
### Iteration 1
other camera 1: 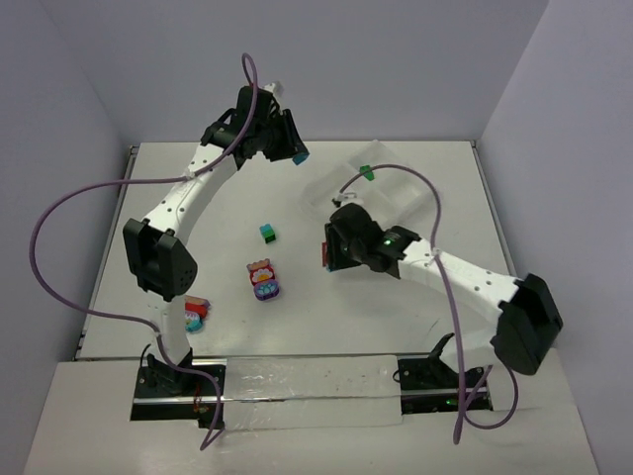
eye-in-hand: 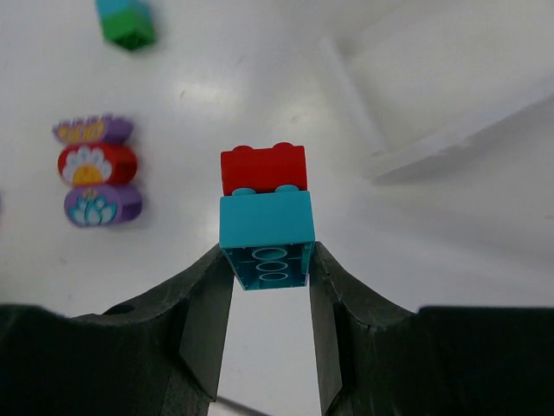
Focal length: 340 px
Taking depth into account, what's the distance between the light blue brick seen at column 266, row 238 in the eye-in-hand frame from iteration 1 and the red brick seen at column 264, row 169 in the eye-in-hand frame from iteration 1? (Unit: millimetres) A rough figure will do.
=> 28 millimetres
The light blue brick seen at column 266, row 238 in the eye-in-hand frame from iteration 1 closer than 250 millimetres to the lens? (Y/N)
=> Y

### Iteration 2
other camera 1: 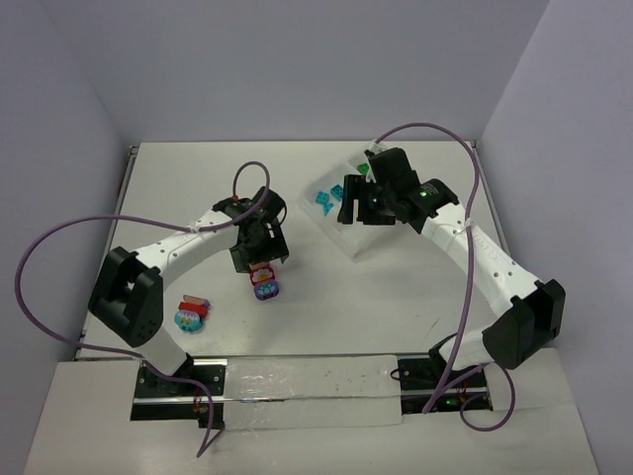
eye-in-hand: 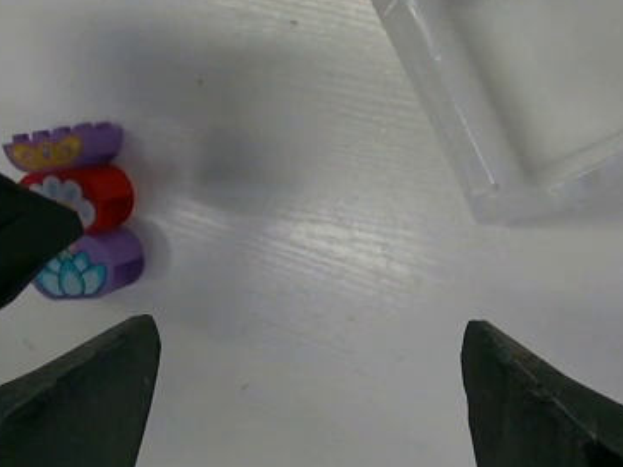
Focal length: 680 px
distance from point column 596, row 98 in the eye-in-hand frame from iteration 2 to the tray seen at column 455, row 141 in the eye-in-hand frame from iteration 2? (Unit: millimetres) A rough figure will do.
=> 69 millimetres

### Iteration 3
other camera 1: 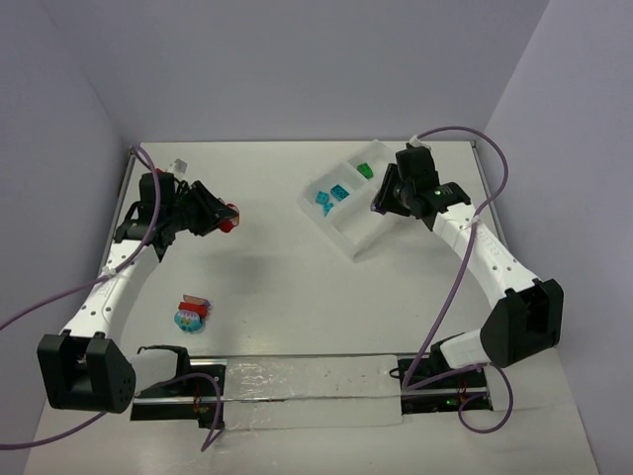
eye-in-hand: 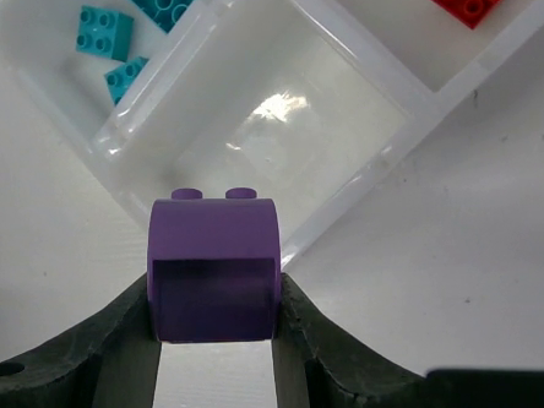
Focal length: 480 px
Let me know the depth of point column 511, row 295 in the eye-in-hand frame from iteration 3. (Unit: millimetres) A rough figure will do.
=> 299 millimetres
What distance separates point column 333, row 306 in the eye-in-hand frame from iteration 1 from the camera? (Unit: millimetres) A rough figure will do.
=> 78 millimetres
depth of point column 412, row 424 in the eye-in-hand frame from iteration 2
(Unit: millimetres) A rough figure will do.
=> 369 millimetres
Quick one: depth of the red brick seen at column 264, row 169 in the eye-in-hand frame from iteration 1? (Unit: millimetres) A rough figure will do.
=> 126 millimetres
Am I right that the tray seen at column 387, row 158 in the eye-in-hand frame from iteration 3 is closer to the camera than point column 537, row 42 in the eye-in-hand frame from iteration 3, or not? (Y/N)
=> Y
